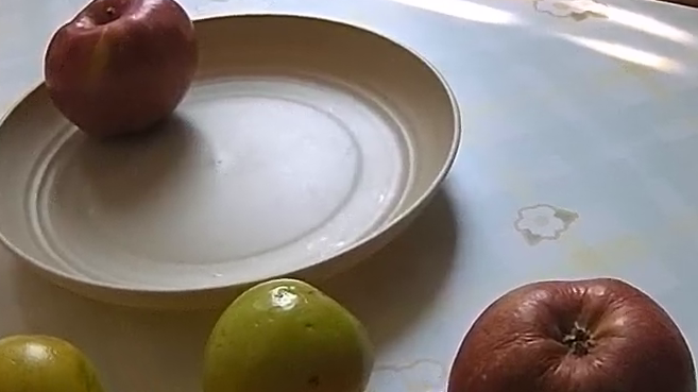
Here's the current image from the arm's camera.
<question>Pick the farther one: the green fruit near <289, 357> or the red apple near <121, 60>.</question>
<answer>Seen from the camera, of the green fruit near <289, 357> and the red apple near <121, 60> the further one is the red apple.</answer>
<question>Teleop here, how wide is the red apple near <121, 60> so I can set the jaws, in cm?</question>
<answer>The span of the red apple near <121, 60> from edge to edge is 6.9 centimeters.</answer>
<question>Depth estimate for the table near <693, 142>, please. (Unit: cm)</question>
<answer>In camera coordinates, the table near <693, 142> has a depth of 32.6 centimeters.</answer>
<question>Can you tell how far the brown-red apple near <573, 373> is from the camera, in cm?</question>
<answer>Along the camera's viewing axis, the brown-red apple near <573, 373> is 17.4 centimeters out.</answer>
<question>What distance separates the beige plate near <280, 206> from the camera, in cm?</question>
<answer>From the viewpoint of this photo, the beige plate near <280, 206> is 30.9 centimeters away.</answer>
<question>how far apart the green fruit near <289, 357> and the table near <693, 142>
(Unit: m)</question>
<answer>The distance separating the green fruit near <289, 357> and the table near <693, 142> is roughly 0.231 meters.</answer>
